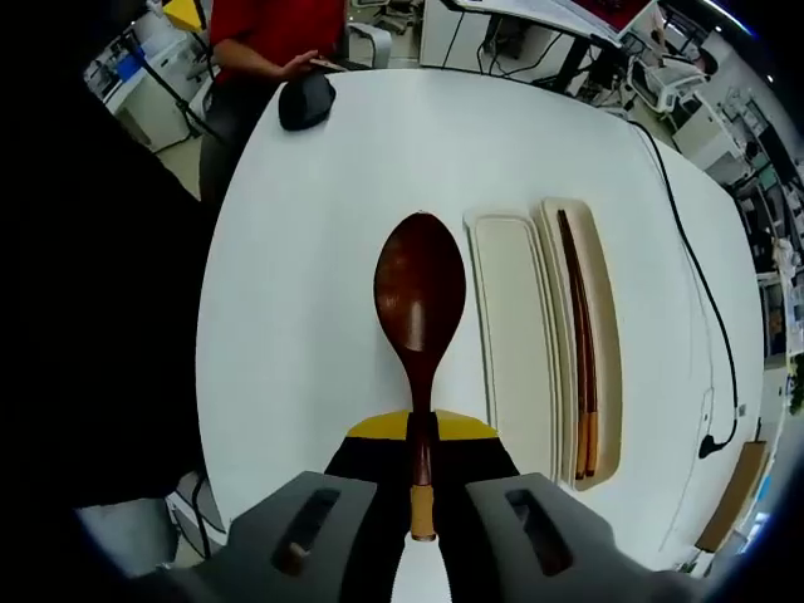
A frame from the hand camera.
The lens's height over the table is 18 cm.
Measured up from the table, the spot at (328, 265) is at 0 cm.
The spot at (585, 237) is 2 cm above the table.
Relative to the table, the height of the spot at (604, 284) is 2 cm.
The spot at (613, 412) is 2 cm above the table.
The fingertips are 4 cm off the table.
